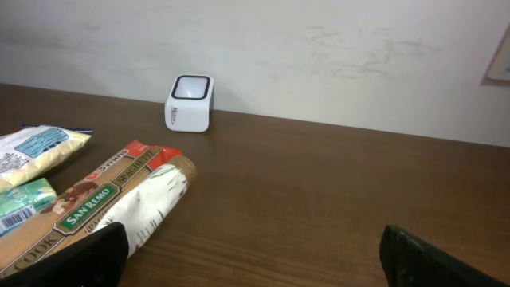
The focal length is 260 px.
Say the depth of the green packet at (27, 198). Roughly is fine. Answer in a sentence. The range from the camera to the green packet at (27, 198) is 30cm.
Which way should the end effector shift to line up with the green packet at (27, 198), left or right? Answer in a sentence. With the gripper as reference, the green packet at (27, 198) sits to the left.
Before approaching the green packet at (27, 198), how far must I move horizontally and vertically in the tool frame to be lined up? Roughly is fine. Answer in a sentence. The sideways and vertical offset from the gripper's axis to the green packet at (27, 198) is 26cm to the left and 11cm down.
